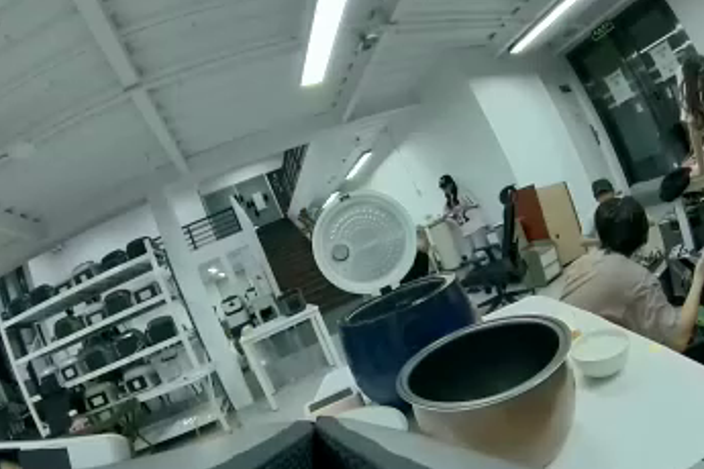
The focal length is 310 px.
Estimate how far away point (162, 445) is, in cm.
256.0
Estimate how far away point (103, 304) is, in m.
2.768
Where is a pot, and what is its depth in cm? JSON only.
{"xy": [396, 323], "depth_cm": 51.5}
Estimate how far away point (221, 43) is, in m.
1.936
